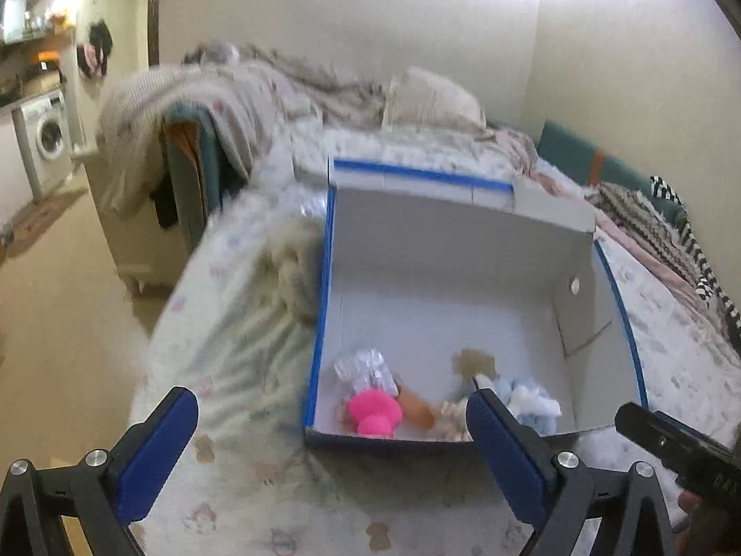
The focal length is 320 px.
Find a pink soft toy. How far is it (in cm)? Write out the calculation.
Location: (373, 410)
Opposite edges: (345, 411), (402, 413)
Apparent span = √((402 - 345)² + (413 - 411)²) = 57 px
Actual span ≈ 5.1 cm
Depth = focal length · actual span / apparent span = 320 · 5.1 / 57 = 28.6 cm
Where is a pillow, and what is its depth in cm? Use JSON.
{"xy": [433, 101], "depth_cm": 104.7}
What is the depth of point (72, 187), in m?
1.827
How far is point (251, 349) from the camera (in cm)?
34.9
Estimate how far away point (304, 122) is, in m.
1.008
